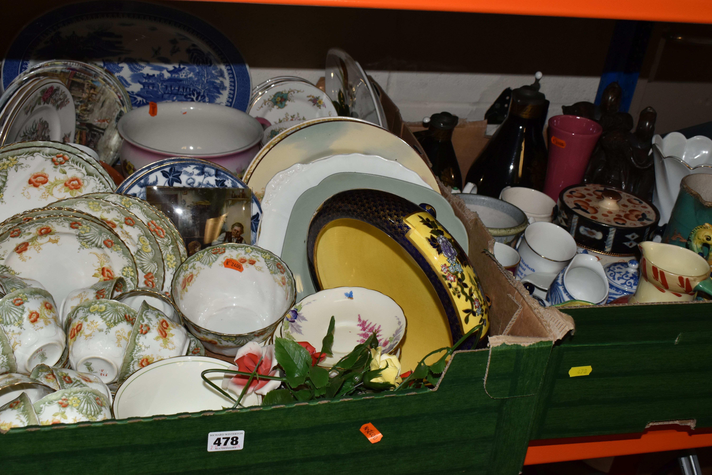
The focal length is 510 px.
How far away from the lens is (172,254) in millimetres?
673

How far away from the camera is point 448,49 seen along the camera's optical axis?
1126mm

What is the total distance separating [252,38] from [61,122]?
40 centimetres

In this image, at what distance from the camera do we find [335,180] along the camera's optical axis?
69cm

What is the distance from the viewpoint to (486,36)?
1.12 m

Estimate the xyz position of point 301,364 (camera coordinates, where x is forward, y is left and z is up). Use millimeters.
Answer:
(479, 51, -120)

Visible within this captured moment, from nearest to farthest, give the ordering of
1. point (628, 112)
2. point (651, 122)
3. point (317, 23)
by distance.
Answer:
point (651, 122)
point (317, 23)
point (628, 112)

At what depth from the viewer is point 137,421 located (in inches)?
16.1

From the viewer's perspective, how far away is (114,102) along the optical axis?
35.7 inches

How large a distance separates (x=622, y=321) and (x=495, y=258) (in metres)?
0.15

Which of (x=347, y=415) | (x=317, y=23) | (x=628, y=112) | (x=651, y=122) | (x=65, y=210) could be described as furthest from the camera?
(x=628, y=112)

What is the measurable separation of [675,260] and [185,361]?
60 cm

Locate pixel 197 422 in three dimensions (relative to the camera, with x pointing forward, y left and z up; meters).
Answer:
(0.42, 0.13, -0.15)

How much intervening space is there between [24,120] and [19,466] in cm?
52

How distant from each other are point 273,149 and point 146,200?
0.19 meters

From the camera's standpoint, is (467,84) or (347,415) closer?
(347,415)

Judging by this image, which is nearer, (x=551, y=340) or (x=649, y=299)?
(x=551, y=340)

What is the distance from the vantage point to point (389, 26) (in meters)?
1.07

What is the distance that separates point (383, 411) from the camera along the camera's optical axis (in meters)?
0.46

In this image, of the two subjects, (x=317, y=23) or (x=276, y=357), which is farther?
(x=317, y=23)

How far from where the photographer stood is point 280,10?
1006 millimetres

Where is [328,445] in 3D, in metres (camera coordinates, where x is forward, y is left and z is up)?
(0.47, 0.03, -0.19)

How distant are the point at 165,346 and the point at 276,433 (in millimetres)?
186
